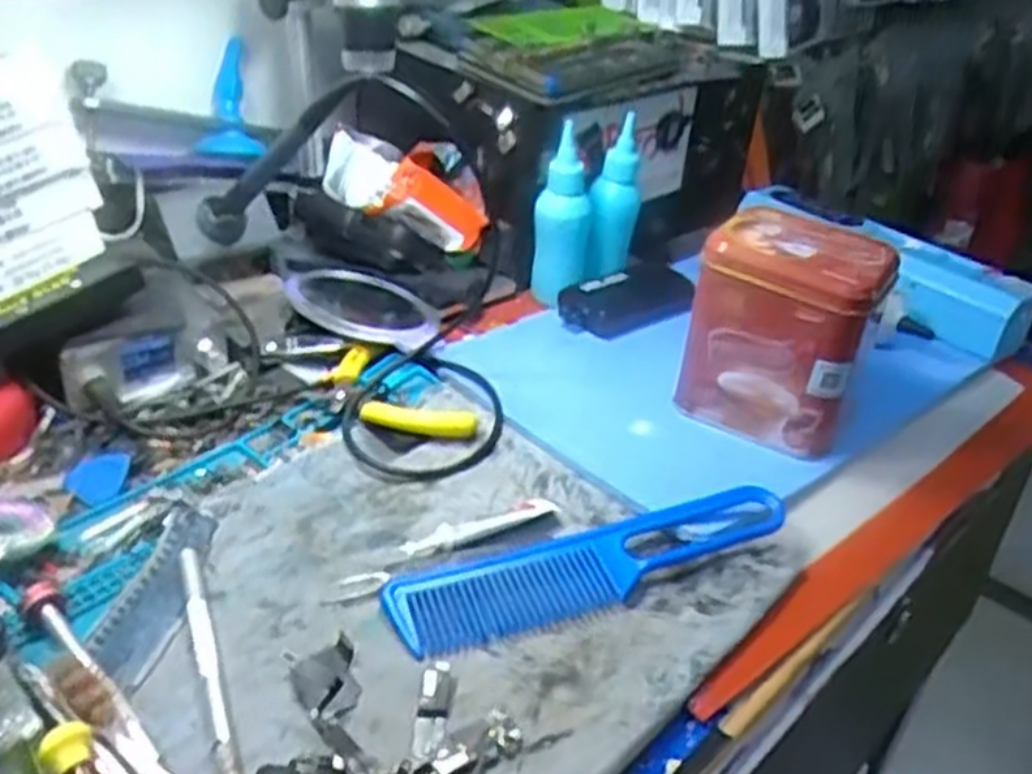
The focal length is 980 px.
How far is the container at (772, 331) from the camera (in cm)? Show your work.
Edge pixels: (818, 219), (735, 434)
Physical size: about 12.4 cm
Apparent size = sqrt((818 - 735)^2 + (434 - 219)^2) = 230 px
Distance from the camera = focal length * physical size / apparent size = 980 * 12.4 / 230 = 52.8 cm
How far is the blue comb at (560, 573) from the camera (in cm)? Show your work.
Edge pixels: (391, 625), (783, 521)
Physical size: about 17.8 cm
Apparent size = sqrt((783 - 391)^2 + (625 - 521)^2) = 406 px
Distance from the camera = focal length * physical size / apparent size = 980 * 17.8 / 406 = 43.0 cm
